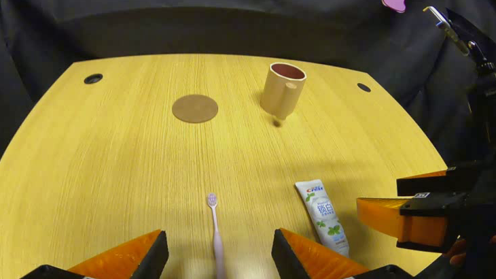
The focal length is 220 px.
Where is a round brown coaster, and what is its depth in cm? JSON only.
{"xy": [195, 107], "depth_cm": 41.5}
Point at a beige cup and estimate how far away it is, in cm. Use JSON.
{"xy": [285, 77], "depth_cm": 34.2}
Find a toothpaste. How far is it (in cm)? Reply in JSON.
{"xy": [319, 205], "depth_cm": 27.4}
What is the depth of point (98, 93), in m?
0.431
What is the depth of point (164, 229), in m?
0.251
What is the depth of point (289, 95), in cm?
35.5
